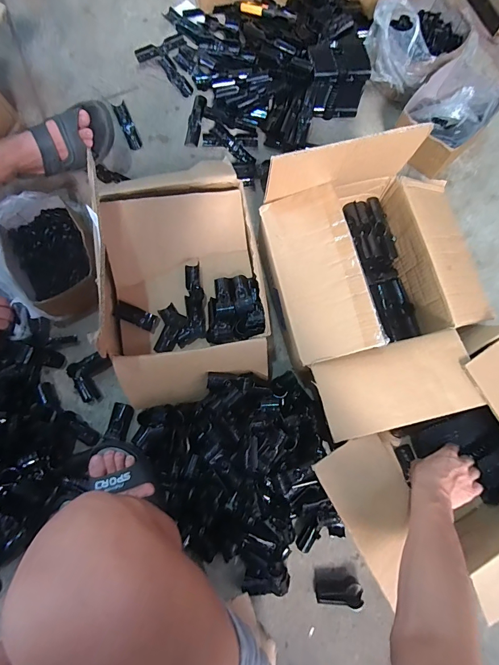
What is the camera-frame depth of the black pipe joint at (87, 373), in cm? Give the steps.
Edge pixels: (80, 360), (99, 401)
True span across the line of sight ≈ 8.9 cm
Apparent span = sqrt((99 - 80)^2 + (401 - 360)^2) = 45 px
Focal length ≈ 350 px
Distance from the camera = focal length * true span / apparent span = 350 * 8.9 / 45 = 69.2 cm
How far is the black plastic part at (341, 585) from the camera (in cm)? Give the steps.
Edge pixels: (314, 589), (362, 589)
True span across the line of sight ≈ 9.0 cm
Apparent span = 362 - 314 = 48 px
Distance from the camera = focal length * true span / apparent span = 350 * 9.0 / 48 = 65.6 cm
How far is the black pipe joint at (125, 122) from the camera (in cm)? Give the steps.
Edge pixels: (118, 105), (138, 150)
True span across the line of sight ≈ 11.7 cm
Apparent span = sqrt((138 - 118)^2 + (150 - 105)^2) = 49 px
Distance from the camera = focal length * true span / apparent span = 350 * 11.7 / 49 = 83.6 cm
